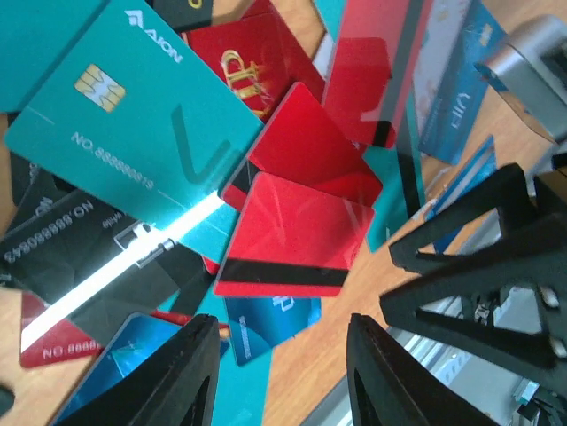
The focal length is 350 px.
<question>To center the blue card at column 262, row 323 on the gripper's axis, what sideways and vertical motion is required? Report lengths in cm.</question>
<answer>1.0 left and 5.1 down</answer>
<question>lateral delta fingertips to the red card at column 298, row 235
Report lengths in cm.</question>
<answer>0.6 right</answer>
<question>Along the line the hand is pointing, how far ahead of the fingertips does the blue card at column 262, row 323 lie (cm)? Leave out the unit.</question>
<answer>5.7</answer>
